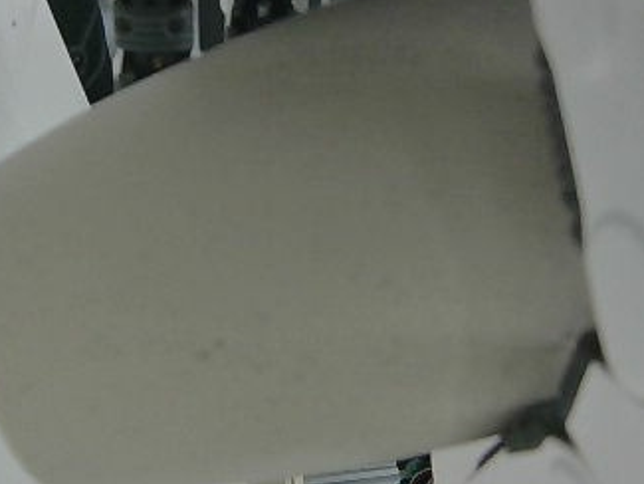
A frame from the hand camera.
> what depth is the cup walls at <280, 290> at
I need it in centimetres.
10.3 cm
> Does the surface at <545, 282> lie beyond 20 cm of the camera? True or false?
false
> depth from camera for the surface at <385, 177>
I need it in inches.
4.0 in
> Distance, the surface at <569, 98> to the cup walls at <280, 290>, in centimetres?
3.9 cm
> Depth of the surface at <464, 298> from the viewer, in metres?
0.100 m
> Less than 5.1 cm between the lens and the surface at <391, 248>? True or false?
false
